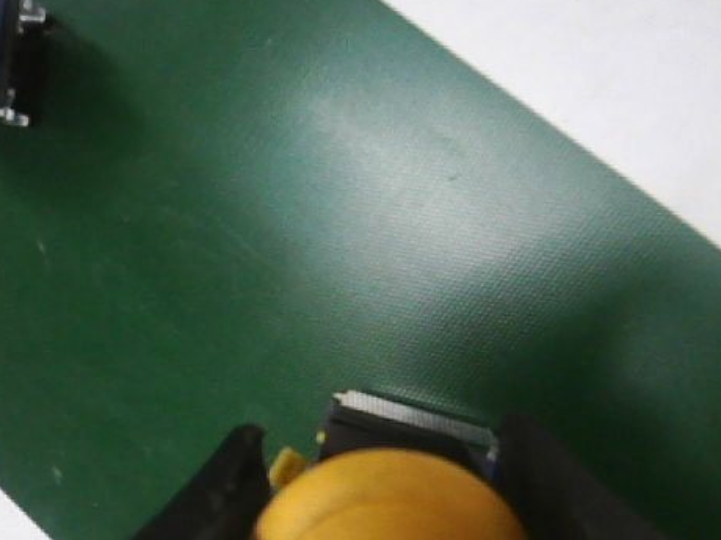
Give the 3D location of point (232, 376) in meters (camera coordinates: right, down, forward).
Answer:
(-0.030, 0.025, 0.180)

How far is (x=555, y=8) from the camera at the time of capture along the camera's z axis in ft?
0.772

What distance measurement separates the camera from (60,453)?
0.620ft

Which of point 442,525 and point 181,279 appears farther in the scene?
point 181,279

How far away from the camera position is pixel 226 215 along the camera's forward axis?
18.3 centimetres

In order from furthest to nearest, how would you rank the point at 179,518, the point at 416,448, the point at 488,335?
the point at 488,335 > the point at 416,448 > the point at 179,518

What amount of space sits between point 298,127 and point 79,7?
66mm

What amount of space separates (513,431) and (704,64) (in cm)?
16.4

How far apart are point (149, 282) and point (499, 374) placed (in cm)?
8.5

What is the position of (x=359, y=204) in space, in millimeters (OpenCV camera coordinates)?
(0, -15, 176)

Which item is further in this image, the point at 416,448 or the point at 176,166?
the point at 176,166

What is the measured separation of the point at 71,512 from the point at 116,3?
0.124m

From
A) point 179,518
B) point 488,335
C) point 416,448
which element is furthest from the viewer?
point 488,335

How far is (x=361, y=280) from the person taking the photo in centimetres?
17.5

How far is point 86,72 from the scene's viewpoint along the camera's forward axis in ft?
0.634

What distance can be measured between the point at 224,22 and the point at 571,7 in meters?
0.110

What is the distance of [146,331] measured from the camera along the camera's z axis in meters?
0.186

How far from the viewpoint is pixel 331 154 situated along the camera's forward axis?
7.00 inches

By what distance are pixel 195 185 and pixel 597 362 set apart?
101 millimetres

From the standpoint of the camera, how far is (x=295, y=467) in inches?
5.75

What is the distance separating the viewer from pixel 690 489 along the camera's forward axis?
0.157 m

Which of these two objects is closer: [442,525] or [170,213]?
[442,525]

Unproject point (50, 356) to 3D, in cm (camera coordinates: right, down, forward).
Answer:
(-7.6, 2.1, 19.1)
